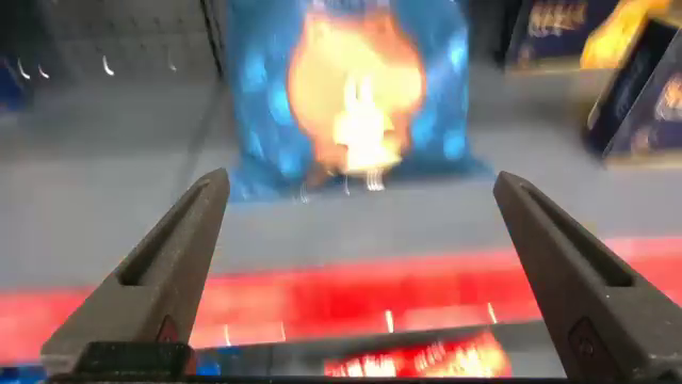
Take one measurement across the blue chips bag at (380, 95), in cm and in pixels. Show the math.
Real size ~ 15.1 cm
Edge pixels: (234, 100), (466, 93)
Size in pixels = sqrt((466 - 234)**2 + (100 - 93)**2) = 232 px
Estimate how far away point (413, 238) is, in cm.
22.1
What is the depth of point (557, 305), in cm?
8.7
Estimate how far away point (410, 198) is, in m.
0.248
